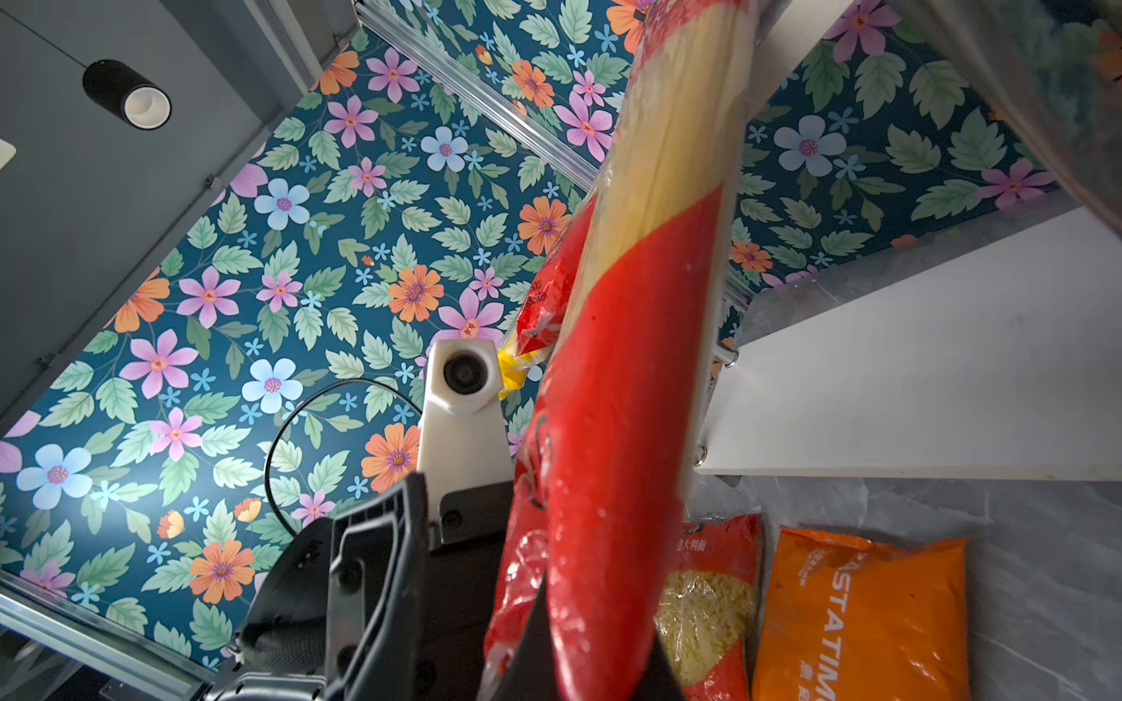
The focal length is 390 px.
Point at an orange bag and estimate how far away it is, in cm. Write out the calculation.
Pixel: (862, 634)
Edge pixels: (764, 614), (966, 614)
Size in the image = 966 - 764 = 202 px
Actual size ≈ 15.7 cm
Depth = focal length * actual size / size in the image = 390 * 15.7 / 202 = 30.3 cm
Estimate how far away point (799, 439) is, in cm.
42.2
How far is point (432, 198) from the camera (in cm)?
75.9
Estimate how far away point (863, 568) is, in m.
0.312
